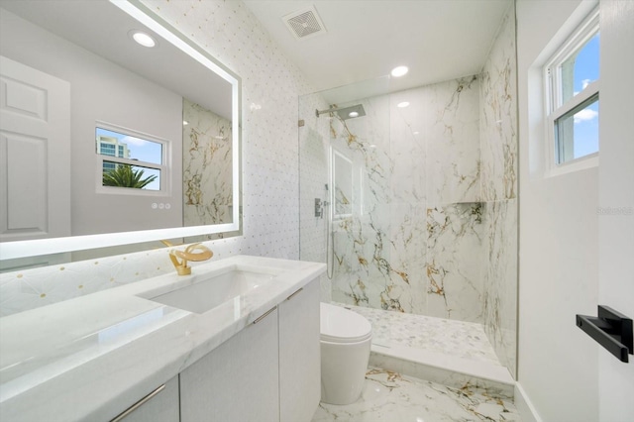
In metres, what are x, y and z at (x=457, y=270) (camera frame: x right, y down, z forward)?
(1.47, 0.63, 2.42)

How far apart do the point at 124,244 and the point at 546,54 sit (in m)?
2.14

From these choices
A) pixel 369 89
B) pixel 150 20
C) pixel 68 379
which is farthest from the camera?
pixel 369 89

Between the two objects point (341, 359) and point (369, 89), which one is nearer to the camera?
point (341, 359)

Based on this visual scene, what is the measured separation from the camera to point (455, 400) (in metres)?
1.48

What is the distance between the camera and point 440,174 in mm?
2473

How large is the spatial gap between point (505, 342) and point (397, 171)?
5.65ft

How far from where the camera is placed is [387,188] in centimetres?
245

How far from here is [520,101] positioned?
139 cm

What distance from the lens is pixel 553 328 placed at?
1069 mm

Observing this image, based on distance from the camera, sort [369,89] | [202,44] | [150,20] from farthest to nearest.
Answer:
1. [369,89]
2. [202,44]
3. [150,20]

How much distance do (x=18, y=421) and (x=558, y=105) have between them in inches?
79.0

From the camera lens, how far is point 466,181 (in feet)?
7.84

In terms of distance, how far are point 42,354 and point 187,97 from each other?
1.09 metres

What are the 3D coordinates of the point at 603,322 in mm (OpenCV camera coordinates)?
(697, 271, 561)

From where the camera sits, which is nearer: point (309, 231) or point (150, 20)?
point (150, 20)

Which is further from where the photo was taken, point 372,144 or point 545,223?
point 372,144

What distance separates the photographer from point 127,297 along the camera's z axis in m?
0.75

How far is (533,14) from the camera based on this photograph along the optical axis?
1250 mm

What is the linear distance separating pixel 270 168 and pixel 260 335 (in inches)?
49.5

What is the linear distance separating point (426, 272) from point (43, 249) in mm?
2780

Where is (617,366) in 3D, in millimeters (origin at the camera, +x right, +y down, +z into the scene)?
(714, 368, 548)

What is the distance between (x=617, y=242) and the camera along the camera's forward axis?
21.8 inches
